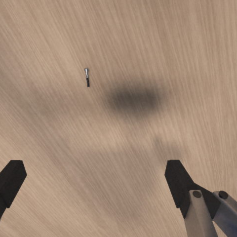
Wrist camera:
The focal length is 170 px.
[request] What's the distance from my viewpoint to the bolt at pixel 87,76?
a) 19.1 cm
b) 9.0 cm
c) 40.8 cm
[reply] a) 19.1 cm
[request] What's the distance from my viewpoint to the point at 162,140?
a) 50.9 cm
b) 24.8 cm
[reply] b) 24.8 cm
[request] What's the distance from my viewpoint to the point at 107,210?
a) 30.5 cm
b) 16.7 cm
[reply] a) 30.5 cm
[request] What's the distance from my viewpoint to the point at 69,216?
a) 30.3 cm
b) 20.1 cm
[reply] a) 30.3 cm
